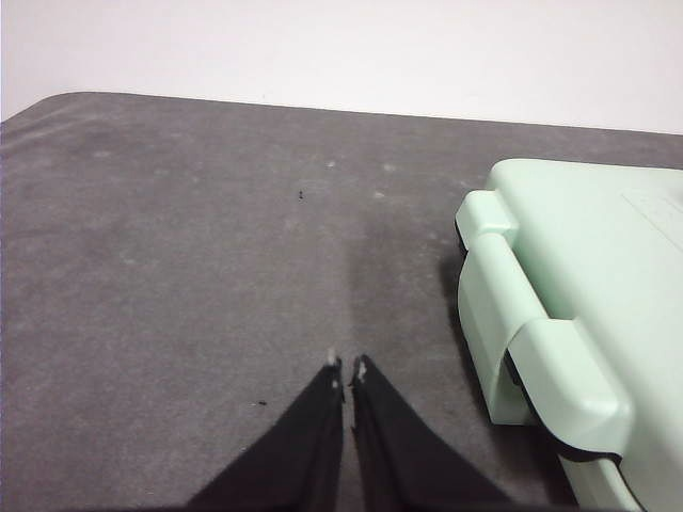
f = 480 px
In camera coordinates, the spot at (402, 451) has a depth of 78 mm.
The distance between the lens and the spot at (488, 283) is 251 mm.
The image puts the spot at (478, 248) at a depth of 271 mm.
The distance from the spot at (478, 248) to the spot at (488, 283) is 27 mm.
